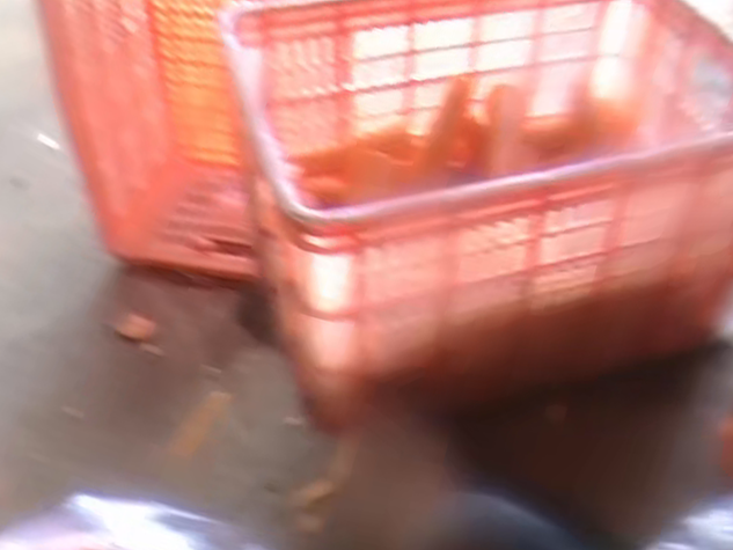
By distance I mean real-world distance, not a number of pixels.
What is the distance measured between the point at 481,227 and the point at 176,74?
839 mm

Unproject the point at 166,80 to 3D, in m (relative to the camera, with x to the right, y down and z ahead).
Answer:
(-0.313, -0.306, 1.382)

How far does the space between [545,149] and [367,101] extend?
258 mm

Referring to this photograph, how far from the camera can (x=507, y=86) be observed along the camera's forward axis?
986mm

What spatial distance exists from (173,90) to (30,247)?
0.329 meters

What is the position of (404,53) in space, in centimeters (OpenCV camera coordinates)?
(4.0, -23.3, 90.8)

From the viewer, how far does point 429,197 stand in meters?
0.650

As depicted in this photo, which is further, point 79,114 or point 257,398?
point 79,114

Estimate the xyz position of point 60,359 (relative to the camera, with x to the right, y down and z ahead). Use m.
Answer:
(-0.417, 0.116, 1.216)

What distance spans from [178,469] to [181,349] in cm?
24.2

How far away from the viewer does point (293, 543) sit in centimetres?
104.1

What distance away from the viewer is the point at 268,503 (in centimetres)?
106.6

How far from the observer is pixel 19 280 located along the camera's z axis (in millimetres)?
1371

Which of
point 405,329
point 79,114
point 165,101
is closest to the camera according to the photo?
point 405,329

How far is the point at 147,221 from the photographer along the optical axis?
1371 mm

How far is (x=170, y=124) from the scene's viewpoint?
1.426 m

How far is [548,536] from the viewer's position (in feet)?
1.721

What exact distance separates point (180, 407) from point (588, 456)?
20.91 inches

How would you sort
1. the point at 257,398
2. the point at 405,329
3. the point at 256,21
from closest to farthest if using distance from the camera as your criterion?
the point at 405,329 < the point at 256,21 < the point at 257,398

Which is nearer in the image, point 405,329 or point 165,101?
point 405,329

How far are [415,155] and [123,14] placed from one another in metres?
0.521

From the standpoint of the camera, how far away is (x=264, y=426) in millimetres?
1104

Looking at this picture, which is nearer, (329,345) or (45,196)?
(329,345)
